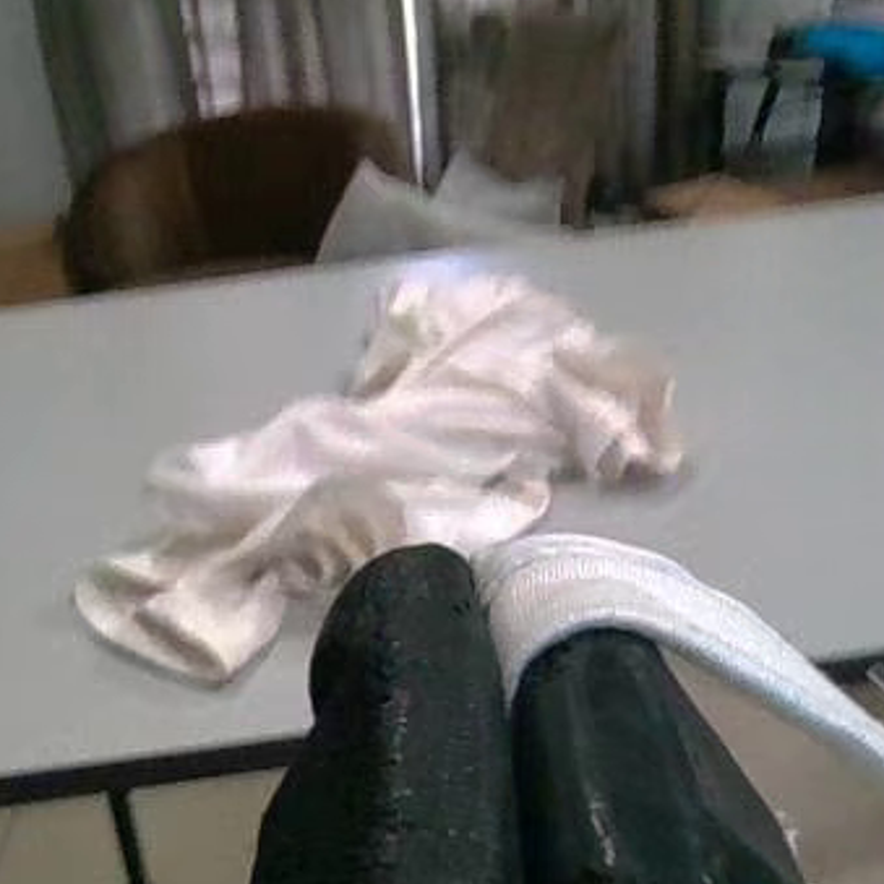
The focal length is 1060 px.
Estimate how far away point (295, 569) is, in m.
0.441
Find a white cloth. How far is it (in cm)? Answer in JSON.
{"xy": [486, 392], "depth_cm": 53.7}
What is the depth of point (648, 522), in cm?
48.2
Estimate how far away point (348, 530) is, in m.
0.430
